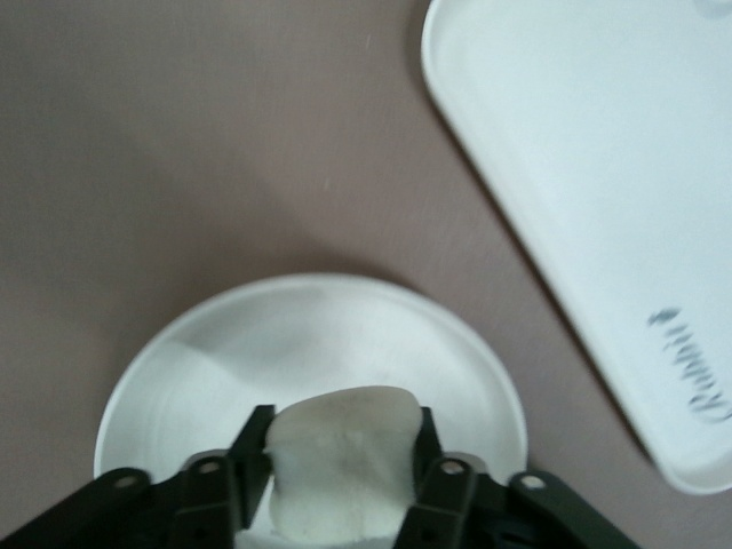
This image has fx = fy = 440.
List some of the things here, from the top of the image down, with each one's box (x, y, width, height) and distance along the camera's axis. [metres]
1. white rectangular tray: [422, 0, 310, 494], 0.198 m
2. white round plate: [95, 274, 432, 209], 0.204 m

